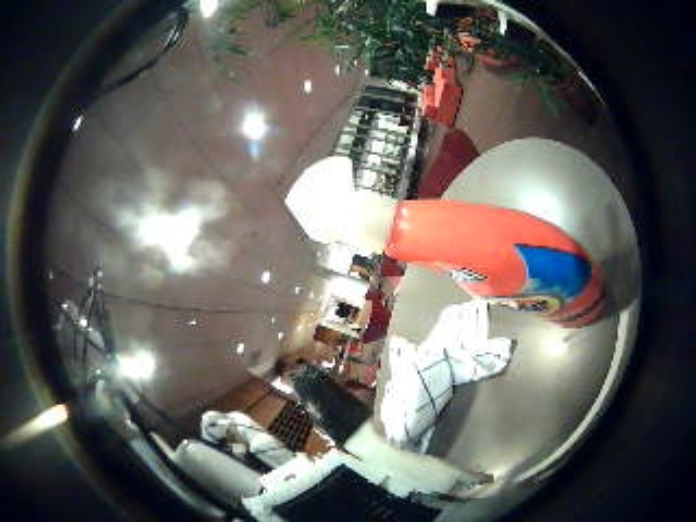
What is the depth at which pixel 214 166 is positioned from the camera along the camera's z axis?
1.631 metres

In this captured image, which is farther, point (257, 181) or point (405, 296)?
point (257, 181)

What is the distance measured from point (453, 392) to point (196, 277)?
277.9cm

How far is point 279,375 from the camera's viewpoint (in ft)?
15.505

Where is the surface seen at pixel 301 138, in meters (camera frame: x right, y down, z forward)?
(-1.000, -2.661, 3.154)

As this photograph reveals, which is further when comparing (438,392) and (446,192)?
(446,192)

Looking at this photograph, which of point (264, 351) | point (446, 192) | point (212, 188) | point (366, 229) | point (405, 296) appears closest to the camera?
point (366, 229)

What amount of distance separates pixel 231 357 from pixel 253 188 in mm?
3434

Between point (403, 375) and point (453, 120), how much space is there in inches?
161.38

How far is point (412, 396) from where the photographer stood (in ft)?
0.656

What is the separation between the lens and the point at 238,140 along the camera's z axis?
181.3cm

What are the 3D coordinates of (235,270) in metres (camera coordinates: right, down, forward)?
(-1.914, 0.245, 2.564)

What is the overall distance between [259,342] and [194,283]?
268.5cm

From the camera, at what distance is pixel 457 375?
0.201 meters

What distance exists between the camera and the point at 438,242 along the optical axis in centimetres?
6.9

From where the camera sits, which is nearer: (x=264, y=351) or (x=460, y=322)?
(x=460, y=322)

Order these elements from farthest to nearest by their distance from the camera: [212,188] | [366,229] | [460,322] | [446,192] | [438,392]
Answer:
1. [212,188]
2. [446,192]
3. [460,322]
4. [438,392]
5. [366,229]

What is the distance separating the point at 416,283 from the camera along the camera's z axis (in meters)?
0.610

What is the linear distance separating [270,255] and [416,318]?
3.519 m

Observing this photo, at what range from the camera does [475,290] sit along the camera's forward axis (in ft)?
0.275

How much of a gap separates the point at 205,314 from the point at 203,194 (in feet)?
5.907

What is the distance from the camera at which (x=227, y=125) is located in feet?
4.992

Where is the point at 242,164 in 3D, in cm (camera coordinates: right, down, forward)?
(-157.8, -141.5, 206.7)
